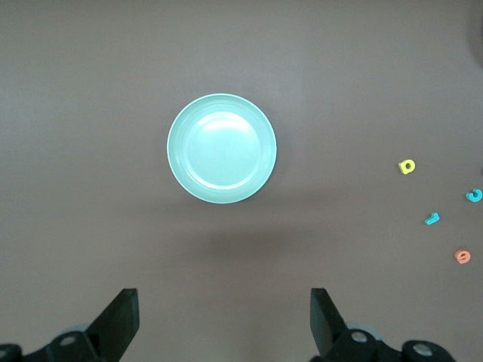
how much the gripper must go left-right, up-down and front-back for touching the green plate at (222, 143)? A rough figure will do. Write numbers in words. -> Left by three centimetres, up by ten centimetres and forward by thirty-nine centimetres.
